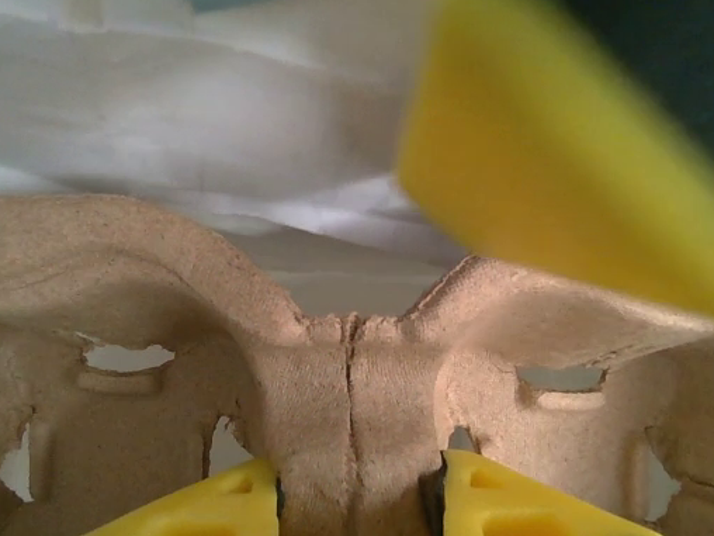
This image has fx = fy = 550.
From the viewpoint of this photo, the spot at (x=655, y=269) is 5 centimetres away.
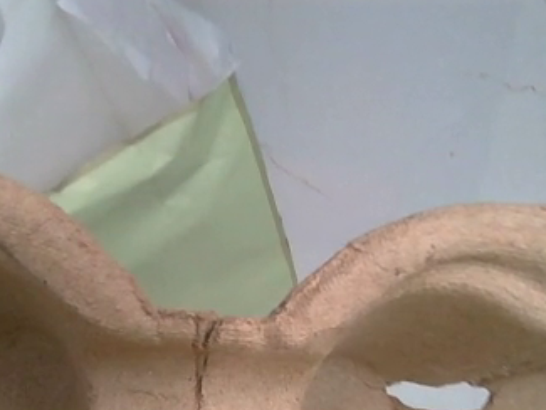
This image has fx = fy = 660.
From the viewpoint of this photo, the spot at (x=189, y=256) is 33 centimetres away.
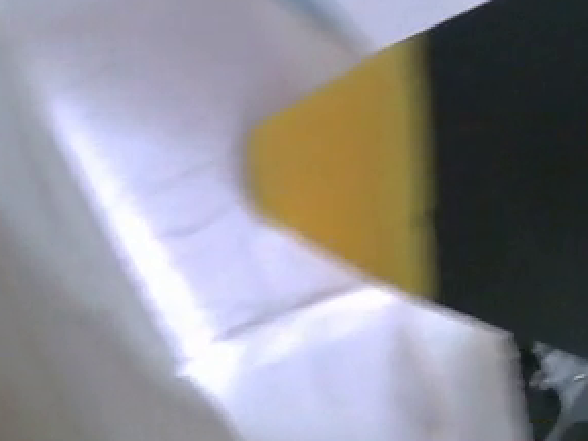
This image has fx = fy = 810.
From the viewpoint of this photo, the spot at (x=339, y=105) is 12 centimetres away.
